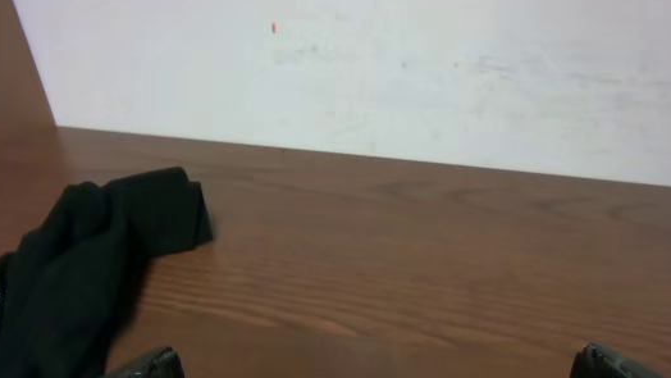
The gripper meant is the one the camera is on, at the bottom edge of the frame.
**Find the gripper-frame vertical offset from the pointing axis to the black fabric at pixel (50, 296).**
9.0 centimeters down.

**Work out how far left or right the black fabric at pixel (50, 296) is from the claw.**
21.4 centimeters left.

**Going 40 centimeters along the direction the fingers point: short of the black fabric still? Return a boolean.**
False

